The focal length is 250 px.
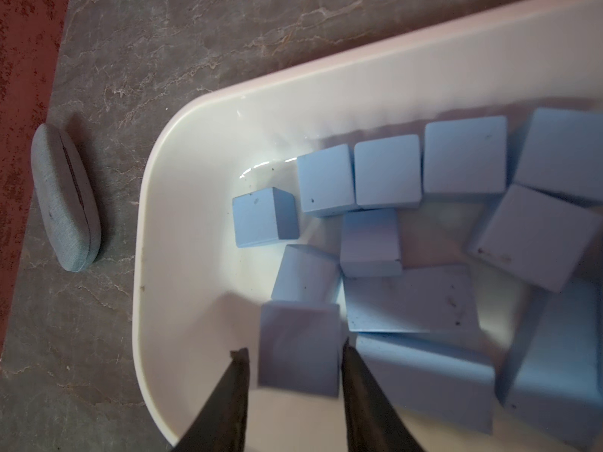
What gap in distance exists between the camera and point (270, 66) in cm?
19.0

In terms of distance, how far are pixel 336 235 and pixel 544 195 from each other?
95mm

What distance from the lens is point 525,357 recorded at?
113 millimetres

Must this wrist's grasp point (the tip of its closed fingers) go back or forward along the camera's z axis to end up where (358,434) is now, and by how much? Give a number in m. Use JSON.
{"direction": "back", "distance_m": 0.022}

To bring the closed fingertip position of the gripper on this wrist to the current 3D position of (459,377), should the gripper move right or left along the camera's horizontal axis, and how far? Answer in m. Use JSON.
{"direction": "right", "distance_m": 0.076}

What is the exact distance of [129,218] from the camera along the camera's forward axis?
24.3 cm

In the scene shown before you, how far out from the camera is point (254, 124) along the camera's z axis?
0.140m

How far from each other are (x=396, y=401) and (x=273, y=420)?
2.52 inches

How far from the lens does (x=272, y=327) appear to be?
0.286 feet

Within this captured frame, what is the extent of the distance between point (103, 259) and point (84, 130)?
14.8cm

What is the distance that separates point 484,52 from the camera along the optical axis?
8.9 cm

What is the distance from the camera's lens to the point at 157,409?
0.418ft

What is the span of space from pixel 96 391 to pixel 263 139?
287 mm

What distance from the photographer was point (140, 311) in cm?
13.7

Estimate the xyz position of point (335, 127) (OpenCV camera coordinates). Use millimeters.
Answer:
(18, -50, 138)

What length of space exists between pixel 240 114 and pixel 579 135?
141 mm

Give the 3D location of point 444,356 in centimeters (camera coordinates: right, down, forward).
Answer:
(6.8, 5.8, 12.5)

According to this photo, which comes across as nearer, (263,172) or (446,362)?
(446,362)

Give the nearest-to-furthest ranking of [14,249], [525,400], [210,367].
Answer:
[525,400], [210,367], [14,249]

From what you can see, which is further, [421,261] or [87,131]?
[87,131]

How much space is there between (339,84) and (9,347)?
1.639 ft

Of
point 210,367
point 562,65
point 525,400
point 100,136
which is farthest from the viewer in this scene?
point 100,136

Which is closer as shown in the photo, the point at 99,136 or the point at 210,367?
the point at 210,367

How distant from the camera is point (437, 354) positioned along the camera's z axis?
126 mm

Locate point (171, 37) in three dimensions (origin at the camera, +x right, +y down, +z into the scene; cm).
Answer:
(-12.5, -16.8, 23.6)

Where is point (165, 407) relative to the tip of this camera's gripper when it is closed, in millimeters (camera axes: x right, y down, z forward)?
(-67, 38, 33)

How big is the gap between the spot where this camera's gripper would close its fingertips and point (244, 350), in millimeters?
19
